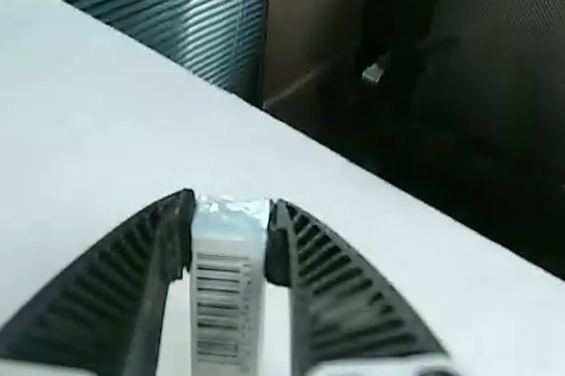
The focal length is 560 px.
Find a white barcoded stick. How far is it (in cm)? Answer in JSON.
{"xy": [226, 296], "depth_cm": 12.9}
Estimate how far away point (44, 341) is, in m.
0.083
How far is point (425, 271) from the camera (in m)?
0.440
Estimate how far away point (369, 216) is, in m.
0.474
